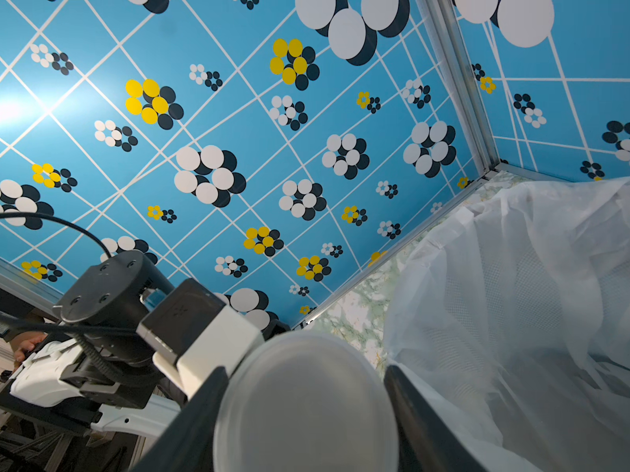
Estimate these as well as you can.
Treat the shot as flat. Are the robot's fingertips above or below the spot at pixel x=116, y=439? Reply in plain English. In the shot, the robot's fingertips are above the spot at pixel x=116, y=439.
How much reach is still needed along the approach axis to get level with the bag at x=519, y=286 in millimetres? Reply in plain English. The bag at x=519, y=286 is 177 millimetres ahead.
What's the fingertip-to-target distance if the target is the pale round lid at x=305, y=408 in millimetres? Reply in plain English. Estimated at 17 millimetres.
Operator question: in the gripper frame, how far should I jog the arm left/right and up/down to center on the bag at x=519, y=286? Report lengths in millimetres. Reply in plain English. It's 244 millimetres right and 96 millimetres down.
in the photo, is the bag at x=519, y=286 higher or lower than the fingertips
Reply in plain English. In the photo, the bag at x=519, y=286 appears higher than the fingertips.
